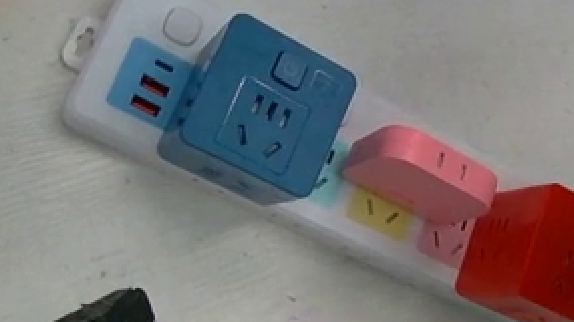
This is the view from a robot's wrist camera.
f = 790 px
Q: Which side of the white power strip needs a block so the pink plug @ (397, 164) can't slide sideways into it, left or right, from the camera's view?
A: right
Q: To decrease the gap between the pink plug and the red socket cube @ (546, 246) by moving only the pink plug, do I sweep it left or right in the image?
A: right
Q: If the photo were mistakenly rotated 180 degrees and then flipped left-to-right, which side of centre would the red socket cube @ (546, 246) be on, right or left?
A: right
